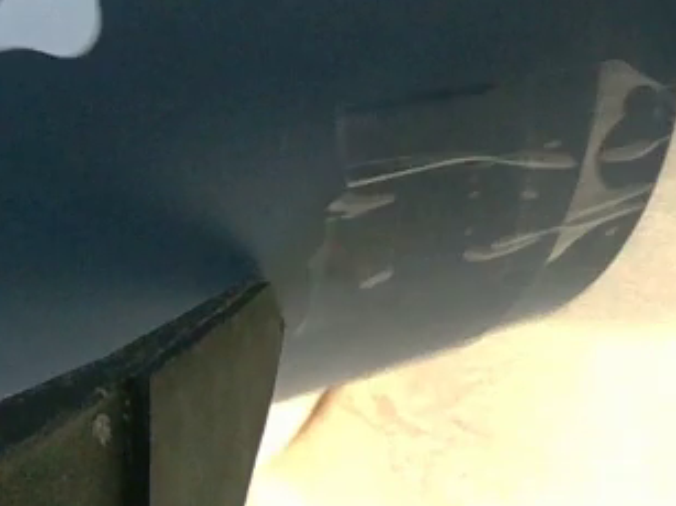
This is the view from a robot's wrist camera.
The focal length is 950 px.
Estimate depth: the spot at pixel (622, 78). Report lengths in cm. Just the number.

16.2

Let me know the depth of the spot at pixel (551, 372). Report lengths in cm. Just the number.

24.6

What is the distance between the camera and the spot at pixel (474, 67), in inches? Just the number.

5.7

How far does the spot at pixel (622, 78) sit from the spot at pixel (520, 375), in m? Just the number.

0.119

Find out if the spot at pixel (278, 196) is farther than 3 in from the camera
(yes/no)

yes

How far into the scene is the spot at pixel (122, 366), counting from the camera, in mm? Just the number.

114

